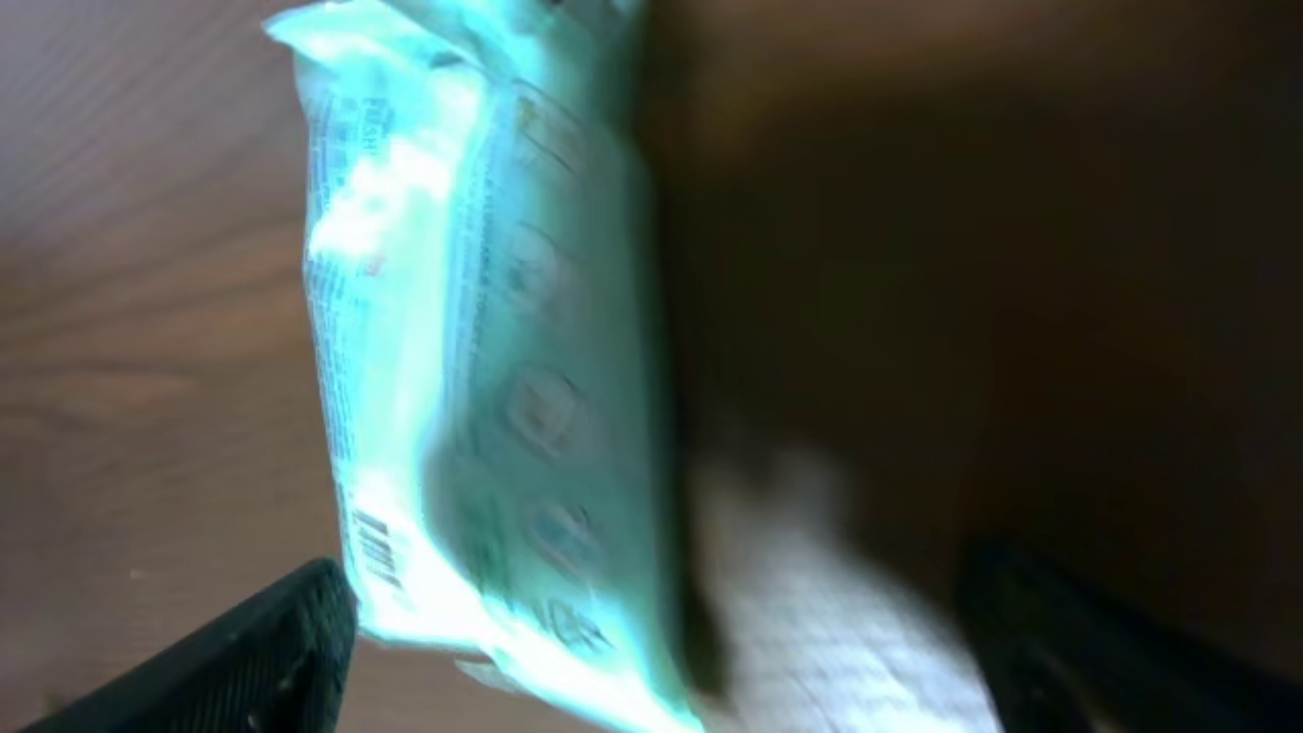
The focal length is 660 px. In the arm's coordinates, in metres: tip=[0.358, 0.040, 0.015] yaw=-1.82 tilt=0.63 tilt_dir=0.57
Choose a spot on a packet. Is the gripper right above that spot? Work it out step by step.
Packet: pixel (477, 273)
Going straight down, the gripper lands at: (714, 556)
Gap right in the picture ≈ -0.026 m
Gap up in the picture ≈ 0.048 m
Picture right, in the arm's axes = (cos(yaw), sin(yaw)) = (cos(-1.82), sin(-1.82)) = (-0.247, -0.969)
Picture up, in the arm's axes = (-sin(yaw), cos(yaw)) = (0.969, -0.247)
Move = gap right × picture right + gap up × picture up = -0.026 × (-0.247, -0.969) + 0.048 × (0.969, -0.247) = (0.053, 0.013) m
New position = tip + move = (0.358, 0.040) + (0.053, 0.013) = (0.411, 0.053) m
Length of the move = √(0.053² + 0.013²) = 0.055 m
Lined up (within 0.02 m)? 0.055 ≥ 0.02, so no
